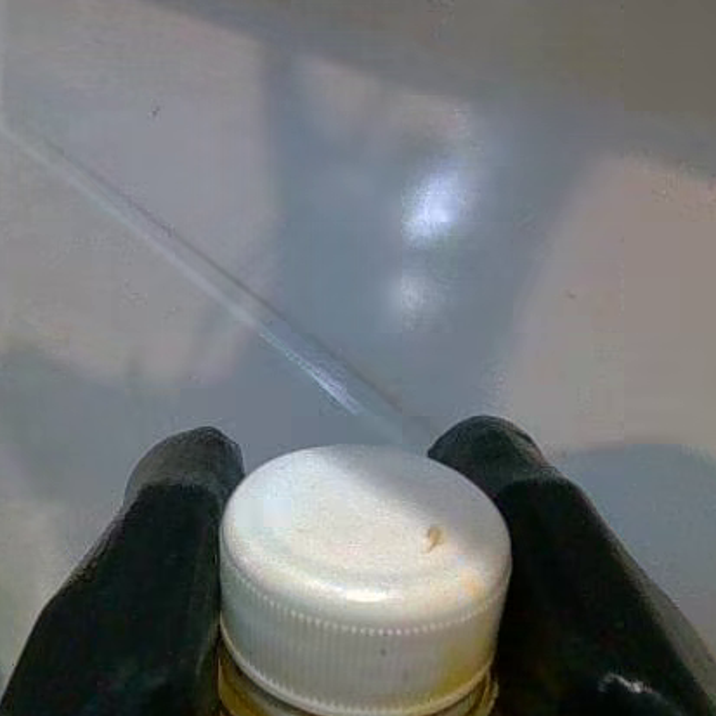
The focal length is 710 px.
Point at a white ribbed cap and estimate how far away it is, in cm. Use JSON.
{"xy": [366, 555], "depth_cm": 6.4}
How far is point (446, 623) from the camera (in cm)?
6.1
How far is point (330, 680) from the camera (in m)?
0.06
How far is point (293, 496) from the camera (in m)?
0.07
